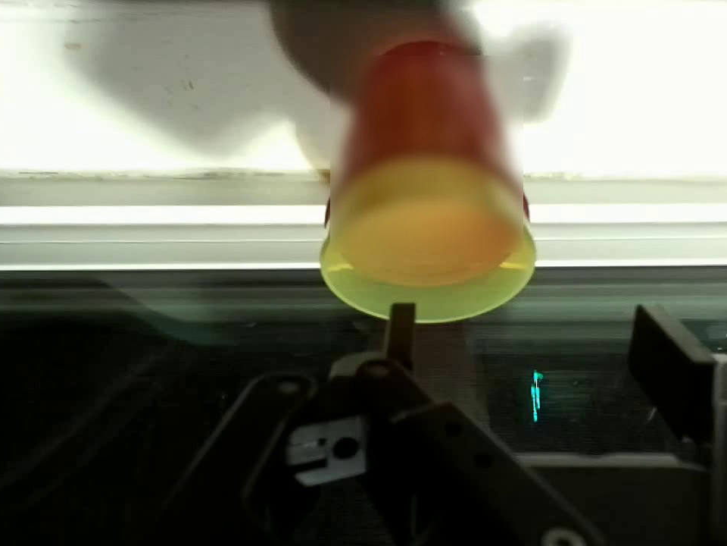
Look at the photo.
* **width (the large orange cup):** 6.4 cm
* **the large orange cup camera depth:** 18.2 cm
